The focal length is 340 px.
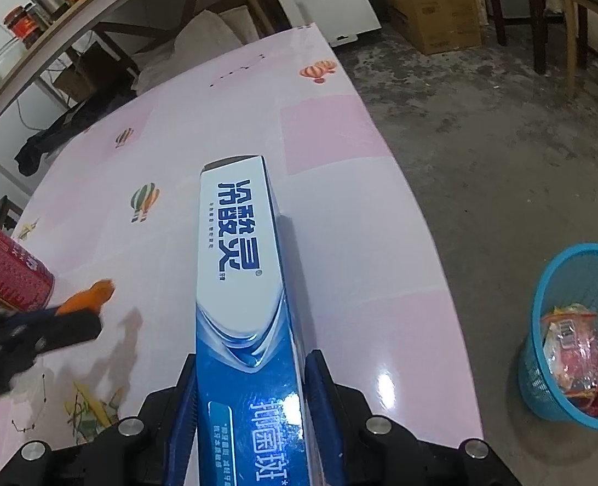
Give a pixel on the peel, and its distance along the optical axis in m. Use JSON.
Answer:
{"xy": [95, 293], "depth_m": 0.169}

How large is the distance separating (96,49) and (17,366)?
1.95m

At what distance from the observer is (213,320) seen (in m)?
0.11

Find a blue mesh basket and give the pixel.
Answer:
[541,391]

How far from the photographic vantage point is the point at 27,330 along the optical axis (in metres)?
0.12

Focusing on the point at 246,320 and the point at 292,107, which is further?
the point at 292,107

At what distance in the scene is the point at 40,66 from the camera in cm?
61.3

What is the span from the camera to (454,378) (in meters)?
0.12

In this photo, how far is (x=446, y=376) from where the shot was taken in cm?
12.5

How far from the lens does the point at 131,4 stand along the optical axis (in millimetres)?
1242

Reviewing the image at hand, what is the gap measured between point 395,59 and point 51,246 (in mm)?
1331

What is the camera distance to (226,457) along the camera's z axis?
8.1cm

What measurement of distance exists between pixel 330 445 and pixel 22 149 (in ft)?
4.52

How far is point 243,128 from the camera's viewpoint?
29.6 cm

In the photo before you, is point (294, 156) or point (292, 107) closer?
point (294, 156)

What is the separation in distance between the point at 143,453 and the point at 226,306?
60 mm

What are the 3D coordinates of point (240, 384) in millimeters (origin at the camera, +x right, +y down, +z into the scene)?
(-17, 43, 95)

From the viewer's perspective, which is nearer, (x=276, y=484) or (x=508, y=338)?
(x=276, y=484)

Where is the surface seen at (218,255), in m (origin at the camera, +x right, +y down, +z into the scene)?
(-0.032, 0.005, 0.129)
